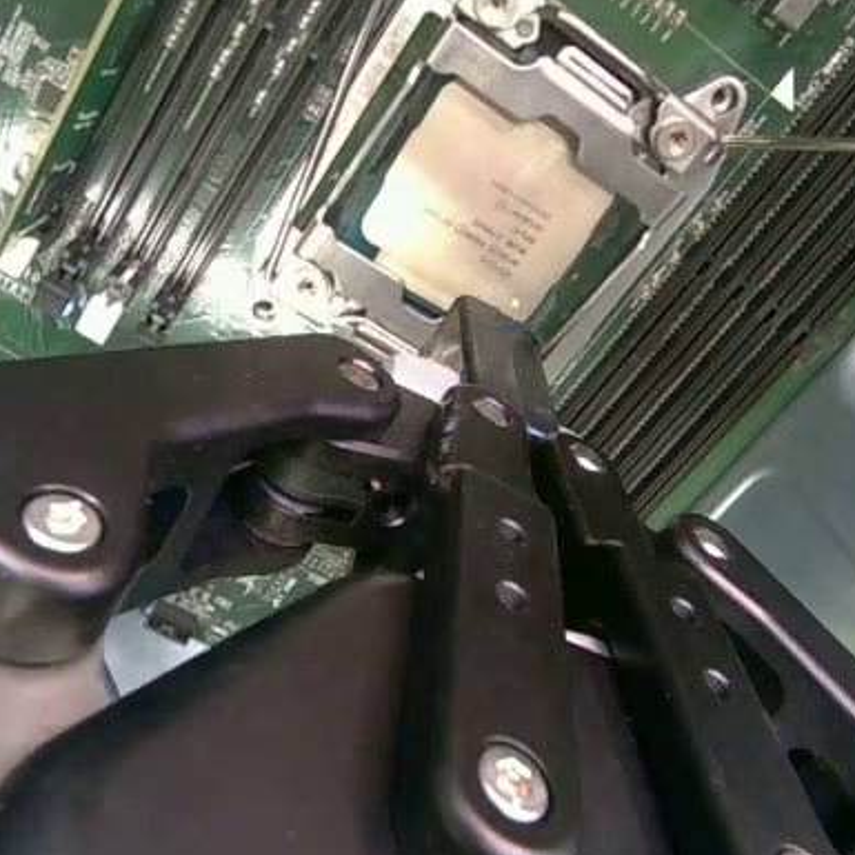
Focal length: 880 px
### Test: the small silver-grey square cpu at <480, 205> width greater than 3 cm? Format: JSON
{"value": true}

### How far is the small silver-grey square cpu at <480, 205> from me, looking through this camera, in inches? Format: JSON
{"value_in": 7.3}

